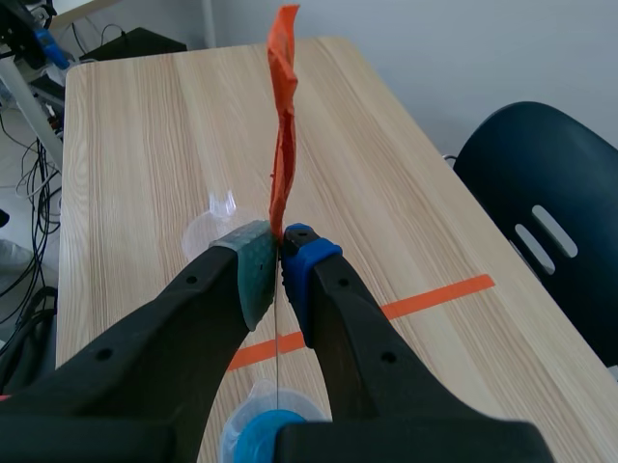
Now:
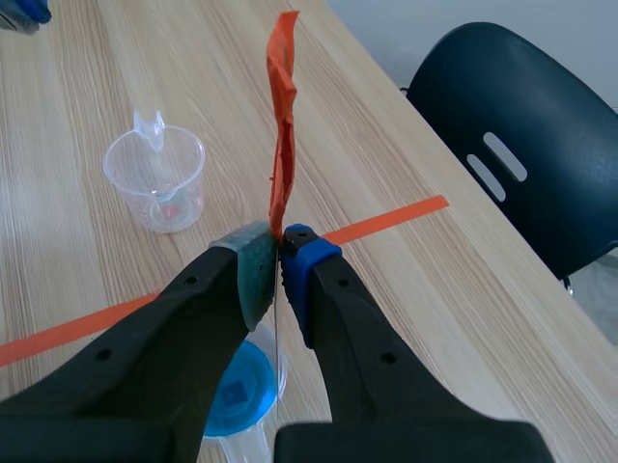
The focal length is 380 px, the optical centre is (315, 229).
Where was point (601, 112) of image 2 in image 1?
out of view
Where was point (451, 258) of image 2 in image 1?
[496, 340]
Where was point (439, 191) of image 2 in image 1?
[486, 270]
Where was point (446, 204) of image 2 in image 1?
[492, 283]
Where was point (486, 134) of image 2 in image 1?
[535, 207]
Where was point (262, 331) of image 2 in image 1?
[310, 402]
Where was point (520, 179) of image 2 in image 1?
[571, 255]
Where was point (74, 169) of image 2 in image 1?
[153, 235]
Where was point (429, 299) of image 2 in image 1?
[472, 382]
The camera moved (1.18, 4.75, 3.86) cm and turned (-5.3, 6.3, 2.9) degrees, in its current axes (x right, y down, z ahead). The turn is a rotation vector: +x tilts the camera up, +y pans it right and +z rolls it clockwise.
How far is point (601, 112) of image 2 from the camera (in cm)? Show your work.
Match in image 1: out of view, so can't triangulate
Estimated depth: about 54.1 cm
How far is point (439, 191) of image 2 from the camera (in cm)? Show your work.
Match in image 1: (486, 270)
Lens distortion: small
Corrected for the turn = (486, 270) rotated by (5.3, -6.3, -2.9) degrees = (438, 226)
Shift in y = 226 - 191 = 35 px
Pixels from centre = 226 - 229 = -3 px
Depth = (focal length * move down - pixels from centre * move ahead) / shift = (380 * 4.75 - (-3) * 3.86) / 35 = (1805 - (-11.58)) / 35 = 1816.58 / 35 = 51.9 cm
